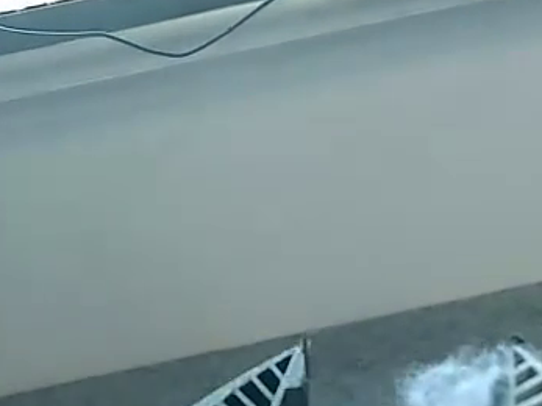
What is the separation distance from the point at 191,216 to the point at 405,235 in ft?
0.56

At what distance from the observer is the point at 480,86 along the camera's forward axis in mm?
517

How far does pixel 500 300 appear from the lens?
1.820ft

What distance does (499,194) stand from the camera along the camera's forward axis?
21.50 inches

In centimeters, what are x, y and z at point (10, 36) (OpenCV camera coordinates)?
(-17.2, -10.9, 49.5)

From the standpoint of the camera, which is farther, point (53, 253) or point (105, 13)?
point (53, 253)

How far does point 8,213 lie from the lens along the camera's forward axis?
563mm

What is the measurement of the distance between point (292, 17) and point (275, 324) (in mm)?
249

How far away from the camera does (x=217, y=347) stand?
1.944 ft

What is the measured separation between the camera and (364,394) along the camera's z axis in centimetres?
48.6

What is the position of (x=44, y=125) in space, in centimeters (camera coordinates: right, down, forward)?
(-16.5, -5.6, 53.9)

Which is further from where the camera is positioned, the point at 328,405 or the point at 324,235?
the point at 324,235

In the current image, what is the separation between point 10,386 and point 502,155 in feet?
1.48

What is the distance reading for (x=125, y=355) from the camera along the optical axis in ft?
1.97

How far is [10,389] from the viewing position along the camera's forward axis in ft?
2.01

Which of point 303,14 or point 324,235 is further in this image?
point 324,235

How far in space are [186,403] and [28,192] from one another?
200mm
